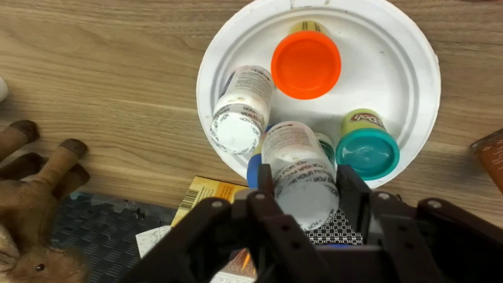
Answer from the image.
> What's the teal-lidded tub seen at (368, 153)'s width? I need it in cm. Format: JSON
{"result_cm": 4.7}
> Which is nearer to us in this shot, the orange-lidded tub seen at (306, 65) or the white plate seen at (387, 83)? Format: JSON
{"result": "orange-lidded tub"}
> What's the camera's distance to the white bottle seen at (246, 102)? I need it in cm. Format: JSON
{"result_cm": 21.8}
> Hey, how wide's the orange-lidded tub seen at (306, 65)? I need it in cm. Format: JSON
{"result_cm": 5.1}
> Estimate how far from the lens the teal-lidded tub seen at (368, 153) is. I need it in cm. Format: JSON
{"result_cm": 24.1}
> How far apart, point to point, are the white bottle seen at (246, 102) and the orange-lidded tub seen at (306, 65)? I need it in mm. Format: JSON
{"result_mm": 52}
